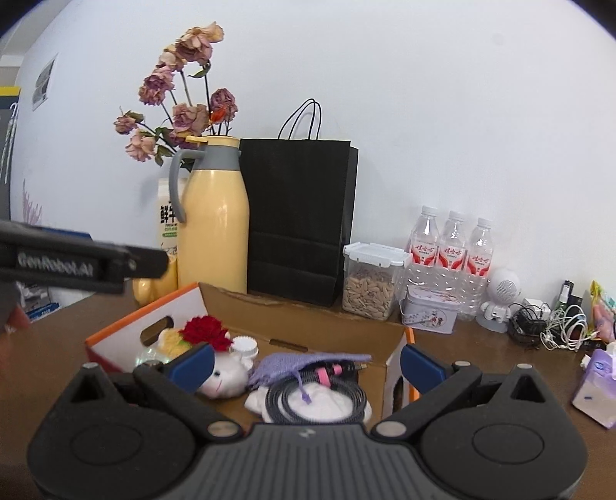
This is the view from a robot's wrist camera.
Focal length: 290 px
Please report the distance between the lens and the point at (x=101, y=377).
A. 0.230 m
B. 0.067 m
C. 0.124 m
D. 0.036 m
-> B
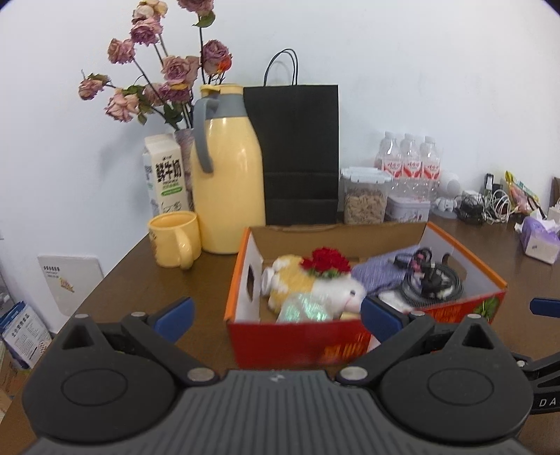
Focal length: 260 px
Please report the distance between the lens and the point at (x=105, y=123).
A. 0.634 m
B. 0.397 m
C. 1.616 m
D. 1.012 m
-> A
